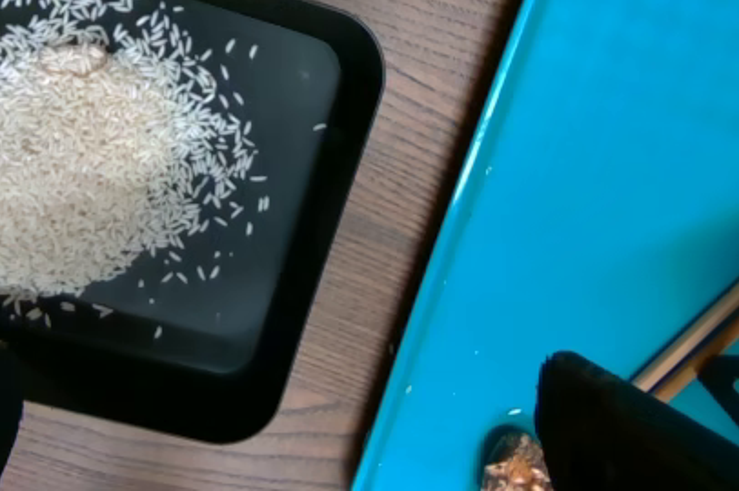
gripper to the tray at <670, 130>: go left or go right? -> right
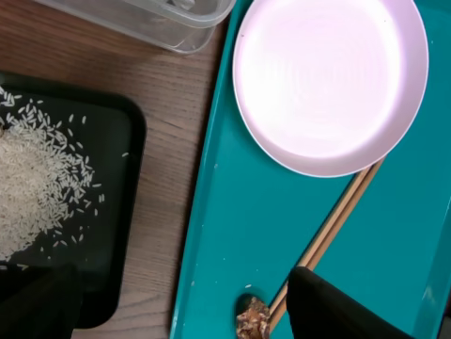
gripper to the teal tray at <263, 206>: go left or go right? -> right
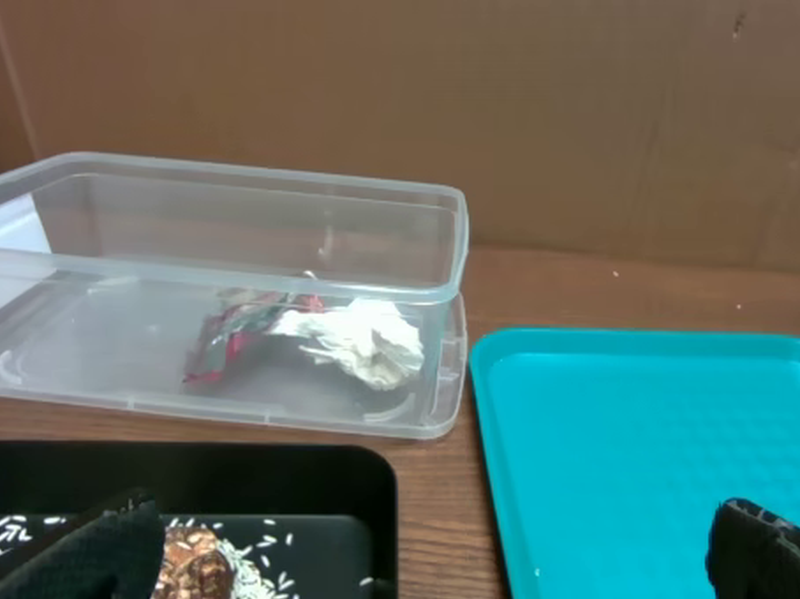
gripper to the tray at <645, 425>: go left or go right? -> right
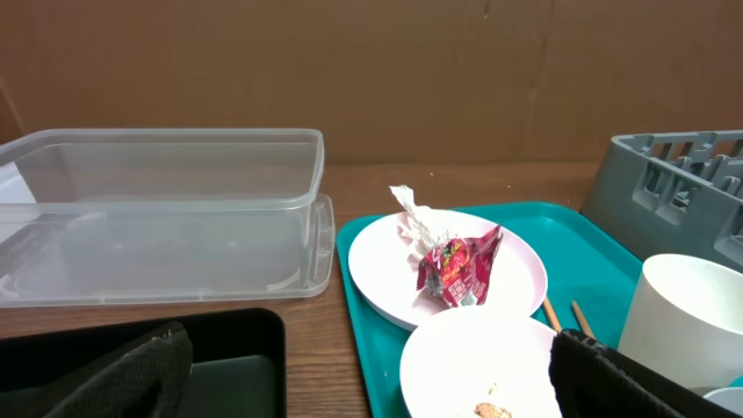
gripper to the red-and-white wrapper: go left or go right? -> right
